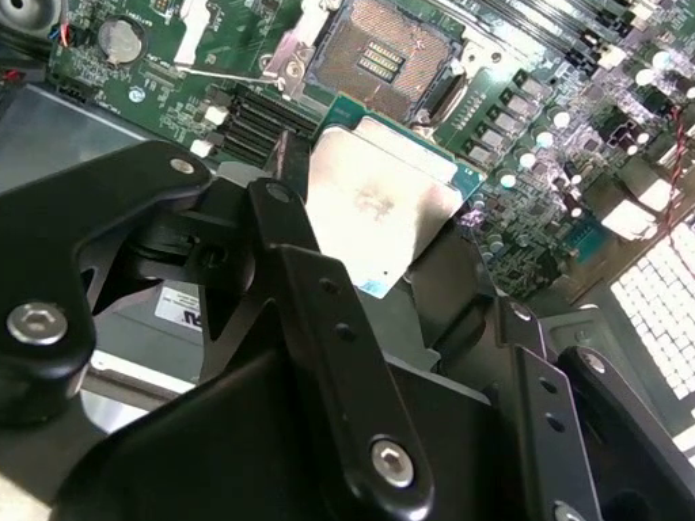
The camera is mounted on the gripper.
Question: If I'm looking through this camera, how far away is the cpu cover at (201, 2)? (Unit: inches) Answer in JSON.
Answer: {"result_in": 7.5}

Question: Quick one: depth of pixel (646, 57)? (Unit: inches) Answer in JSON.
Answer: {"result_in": 9.9}

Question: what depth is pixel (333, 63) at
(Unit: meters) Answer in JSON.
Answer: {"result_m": 0.252}

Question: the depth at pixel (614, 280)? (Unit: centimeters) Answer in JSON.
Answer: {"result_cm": 29.4}

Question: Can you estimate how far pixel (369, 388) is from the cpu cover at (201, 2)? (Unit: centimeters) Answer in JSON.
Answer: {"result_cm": 17.3}

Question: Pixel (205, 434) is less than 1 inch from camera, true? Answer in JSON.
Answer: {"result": false}

